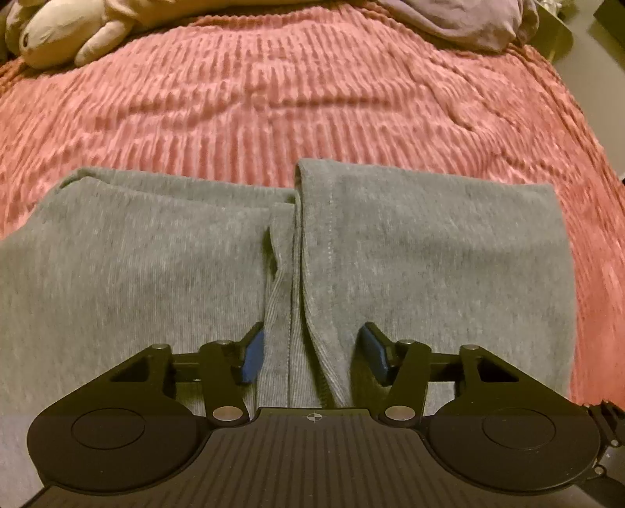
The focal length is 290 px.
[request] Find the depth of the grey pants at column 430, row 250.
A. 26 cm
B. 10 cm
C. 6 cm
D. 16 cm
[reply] D
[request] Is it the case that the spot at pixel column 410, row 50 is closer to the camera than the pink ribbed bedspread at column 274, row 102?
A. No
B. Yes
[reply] A
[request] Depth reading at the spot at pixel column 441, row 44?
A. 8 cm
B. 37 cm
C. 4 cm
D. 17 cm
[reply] B
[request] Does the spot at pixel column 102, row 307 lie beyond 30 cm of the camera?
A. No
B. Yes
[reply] A
